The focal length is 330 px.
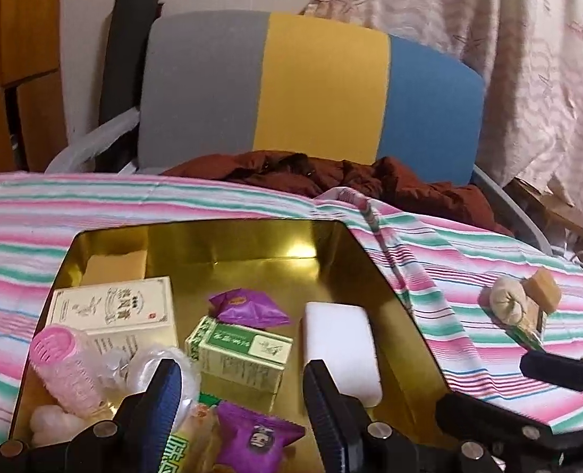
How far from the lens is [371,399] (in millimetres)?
210

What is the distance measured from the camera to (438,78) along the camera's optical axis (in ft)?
2.978

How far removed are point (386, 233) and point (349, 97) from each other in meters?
0.638

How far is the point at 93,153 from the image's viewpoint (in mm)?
668

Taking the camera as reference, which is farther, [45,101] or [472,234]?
[45,101]

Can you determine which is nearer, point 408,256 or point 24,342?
point 24,342

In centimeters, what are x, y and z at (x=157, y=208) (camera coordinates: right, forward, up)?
(-17.6, 40.9, 4.1)

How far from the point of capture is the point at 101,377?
0.537ft

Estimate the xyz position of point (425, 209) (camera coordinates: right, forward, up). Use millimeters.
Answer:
(287, 656, 62)

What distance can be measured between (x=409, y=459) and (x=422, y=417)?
0.182 meters

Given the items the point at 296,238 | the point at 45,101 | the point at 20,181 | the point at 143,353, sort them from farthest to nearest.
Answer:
the point at 45,101 > the point at 20,181 > the point at 296,238 > the point at 143,353

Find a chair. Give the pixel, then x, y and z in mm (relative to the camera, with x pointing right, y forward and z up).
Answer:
(313, 89), at (76, 903, 435)

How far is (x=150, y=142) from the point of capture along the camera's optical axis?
0.950 m

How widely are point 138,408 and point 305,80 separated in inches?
38.18

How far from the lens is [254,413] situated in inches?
6.93

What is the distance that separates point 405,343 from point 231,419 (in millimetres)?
144

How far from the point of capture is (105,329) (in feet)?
0.592

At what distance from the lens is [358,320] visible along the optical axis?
268 millimetres
